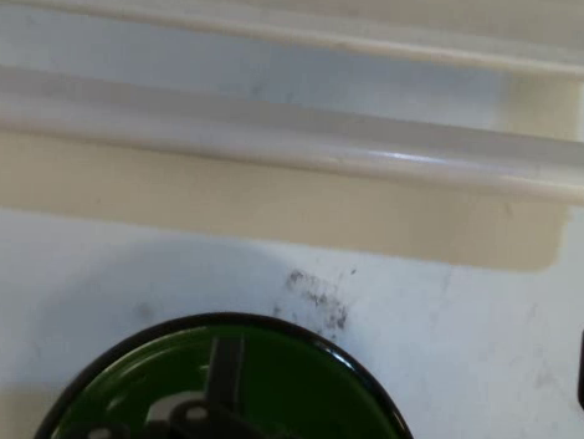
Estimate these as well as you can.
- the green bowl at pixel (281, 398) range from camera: 12.9 in
